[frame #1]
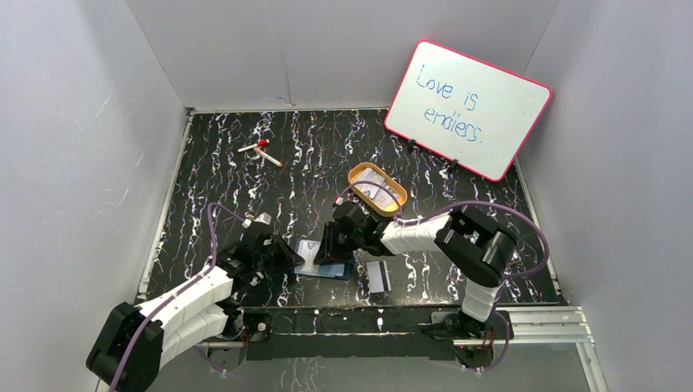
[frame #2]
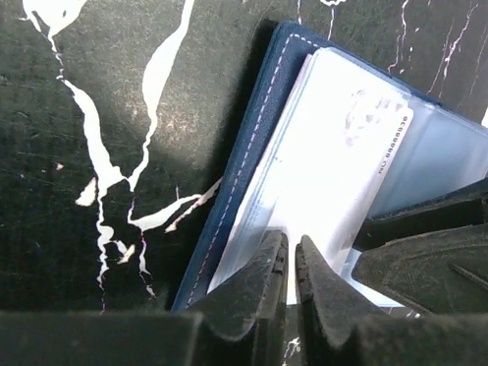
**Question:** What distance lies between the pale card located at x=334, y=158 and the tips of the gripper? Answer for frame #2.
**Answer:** 0.032 m.

